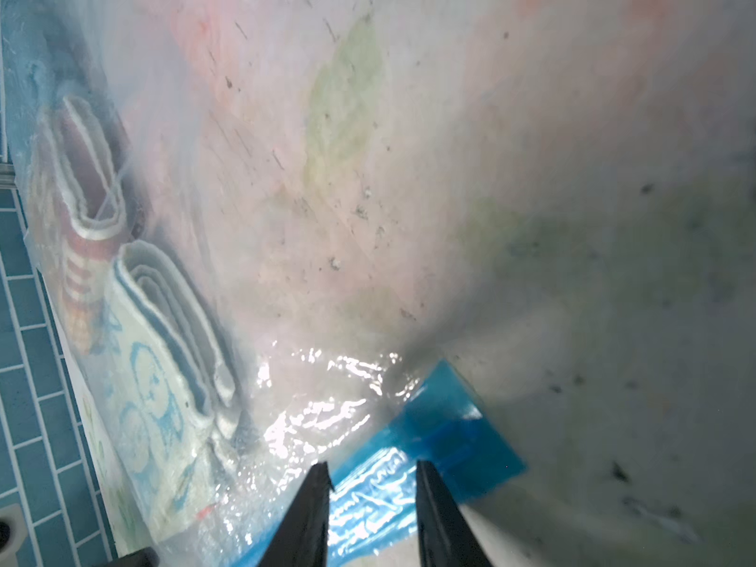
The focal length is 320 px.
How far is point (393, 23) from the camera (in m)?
0.084
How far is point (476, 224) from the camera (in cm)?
7.9
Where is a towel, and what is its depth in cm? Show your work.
Position in the image: (172, 400)
Opposite edges: (114, 261), (211, 504)
Span in pixels = √((211 - 114)² + (504 - 261)²) = 262 px
Actual span ≈ 14.4 cm
Distance = focal length · actual span / span in pixels = 320 · 14.4 / 262 = 17.6 cm
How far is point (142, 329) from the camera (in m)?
0.176
